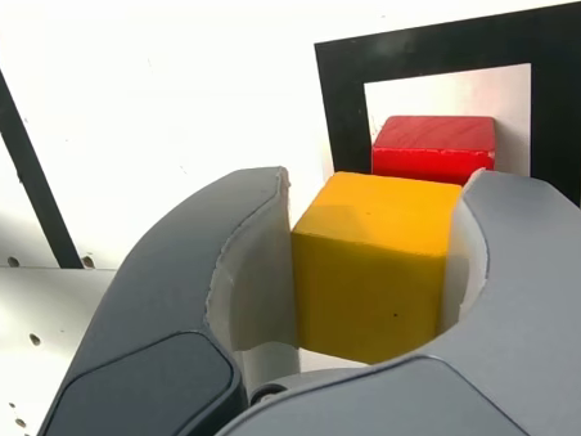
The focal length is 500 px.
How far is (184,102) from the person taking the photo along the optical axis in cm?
23.3

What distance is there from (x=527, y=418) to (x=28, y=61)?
271mm

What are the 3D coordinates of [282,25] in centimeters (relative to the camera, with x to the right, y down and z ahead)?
(-0.3, -7.8, 20.2)

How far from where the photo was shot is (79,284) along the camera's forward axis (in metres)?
0.316

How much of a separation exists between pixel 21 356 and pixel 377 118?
0.328 metres

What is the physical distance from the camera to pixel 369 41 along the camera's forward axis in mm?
194

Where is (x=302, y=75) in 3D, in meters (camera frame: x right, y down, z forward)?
(0.005, -0.059, 0.209)

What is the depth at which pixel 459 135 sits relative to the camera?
0.577ft

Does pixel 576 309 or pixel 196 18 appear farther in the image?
pixel 196 18

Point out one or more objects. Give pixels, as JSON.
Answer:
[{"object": "yellow cube", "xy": [373, 259]}]

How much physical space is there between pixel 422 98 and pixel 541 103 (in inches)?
1.70

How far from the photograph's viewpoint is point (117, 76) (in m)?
0.238

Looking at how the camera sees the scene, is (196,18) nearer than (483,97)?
No

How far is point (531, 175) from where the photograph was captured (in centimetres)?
19.7

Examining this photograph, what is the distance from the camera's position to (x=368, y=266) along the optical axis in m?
0.122

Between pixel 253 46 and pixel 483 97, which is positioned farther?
pixel 253 46

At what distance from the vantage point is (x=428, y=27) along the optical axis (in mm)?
185

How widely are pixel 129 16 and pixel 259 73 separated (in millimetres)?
65
